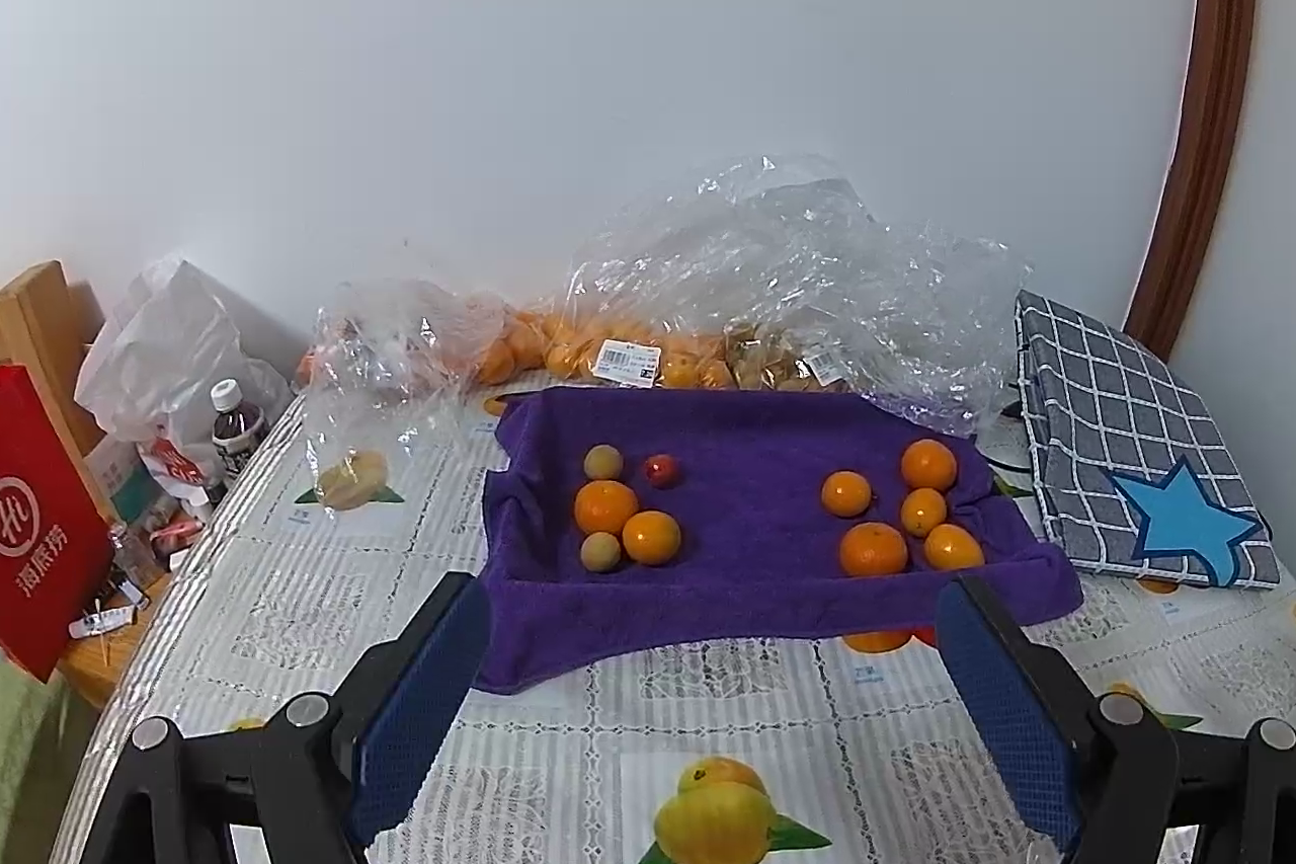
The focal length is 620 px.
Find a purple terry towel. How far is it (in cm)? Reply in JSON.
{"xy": [721, 442], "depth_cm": 49.1}
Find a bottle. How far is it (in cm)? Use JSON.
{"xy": [243, 427], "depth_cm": 45.5}
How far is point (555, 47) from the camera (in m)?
0.484
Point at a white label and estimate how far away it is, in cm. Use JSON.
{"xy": [625, 364], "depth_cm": 54.9}
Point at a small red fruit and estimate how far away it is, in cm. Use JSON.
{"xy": [659, 469], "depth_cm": 43.0}
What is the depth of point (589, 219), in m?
0.583
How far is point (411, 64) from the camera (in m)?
0.471
